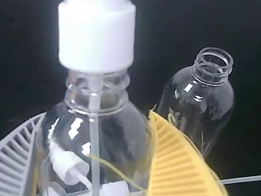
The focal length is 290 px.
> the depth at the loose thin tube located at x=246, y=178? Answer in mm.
Maybe 263 millimetres.
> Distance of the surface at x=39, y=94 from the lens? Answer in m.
Looks like 0.316 metres.
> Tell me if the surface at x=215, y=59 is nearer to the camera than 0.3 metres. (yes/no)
yes
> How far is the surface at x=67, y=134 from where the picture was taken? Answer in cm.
The camera is 9.8 centimetres from the surface at x=67, y=134.
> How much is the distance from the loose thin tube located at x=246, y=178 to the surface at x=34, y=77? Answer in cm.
I get 23.9 centimetres.
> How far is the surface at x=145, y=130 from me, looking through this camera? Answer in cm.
I'd estimate 10.8 centimetres.
